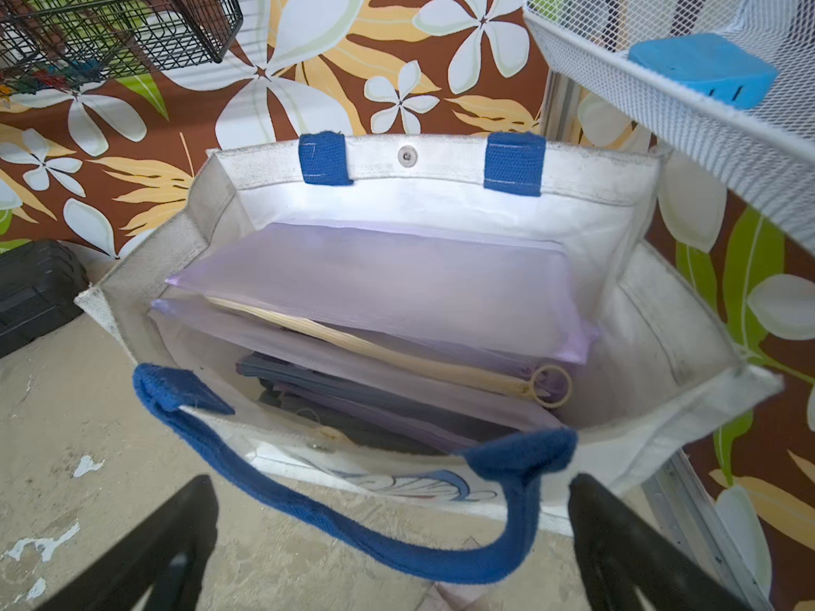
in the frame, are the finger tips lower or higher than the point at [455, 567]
The finger tips are higher in the frame.
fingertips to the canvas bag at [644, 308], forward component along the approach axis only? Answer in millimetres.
Around 81 millimetres forward.
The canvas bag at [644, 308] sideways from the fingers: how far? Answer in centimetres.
From here, 11.5 centimetres right.
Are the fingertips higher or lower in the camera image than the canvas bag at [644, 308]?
The fingertips are lower in the camera image.
